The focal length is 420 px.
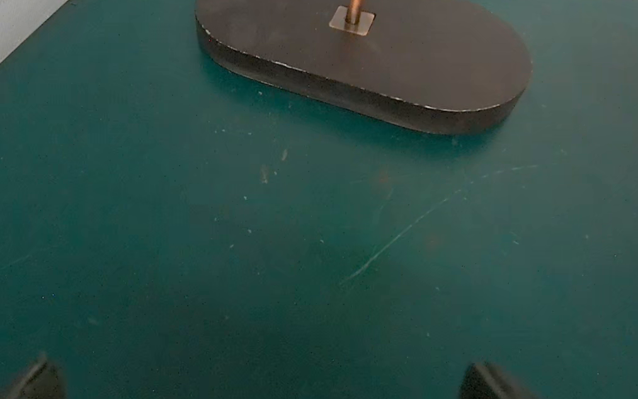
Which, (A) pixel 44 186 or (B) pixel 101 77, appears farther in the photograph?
(B) pixel 101 77

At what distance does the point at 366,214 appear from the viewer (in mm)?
213

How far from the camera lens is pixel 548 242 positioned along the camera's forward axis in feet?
0.711

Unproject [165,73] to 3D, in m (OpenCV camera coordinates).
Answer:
(-0.097, -0.075, 0.251)

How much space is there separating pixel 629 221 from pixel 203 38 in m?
0.247

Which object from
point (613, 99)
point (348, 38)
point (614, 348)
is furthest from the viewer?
point (613, 99)

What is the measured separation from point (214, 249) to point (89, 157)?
0.284 feet

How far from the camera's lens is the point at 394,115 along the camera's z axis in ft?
0.796

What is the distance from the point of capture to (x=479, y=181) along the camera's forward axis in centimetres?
23.3

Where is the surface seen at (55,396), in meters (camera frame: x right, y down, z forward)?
(-0.059, 0.041, 0.093)

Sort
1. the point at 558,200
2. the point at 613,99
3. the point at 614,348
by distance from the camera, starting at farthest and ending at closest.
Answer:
the point at 613,99, the point at 558,200, the point at 614,348

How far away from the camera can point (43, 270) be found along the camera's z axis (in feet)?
0.575

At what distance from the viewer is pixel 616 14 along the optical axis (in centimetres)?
33.6

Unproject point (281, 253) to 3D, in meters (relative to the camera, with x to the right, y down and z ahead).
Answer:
(-0.018, 0.022, 0.196)

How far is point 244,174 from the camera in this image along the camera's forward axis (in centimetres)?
21.7

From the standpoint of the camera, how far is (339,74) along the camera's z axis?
0.792 feet

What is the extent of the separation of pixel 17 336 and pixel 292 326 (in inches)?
4.30

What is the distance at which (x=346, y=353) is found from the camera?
0.580 ft

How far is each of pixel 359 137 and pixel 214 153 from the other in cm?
8.1

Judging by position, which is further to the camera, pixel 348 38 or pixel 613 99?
pixel 613 99

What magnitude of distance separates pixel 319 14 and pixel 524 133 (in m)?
0.140

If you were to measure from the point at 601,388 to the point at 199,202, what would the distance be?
0.177 m

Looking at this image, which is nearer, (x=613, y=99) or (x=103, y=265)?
(x=103, y=265)
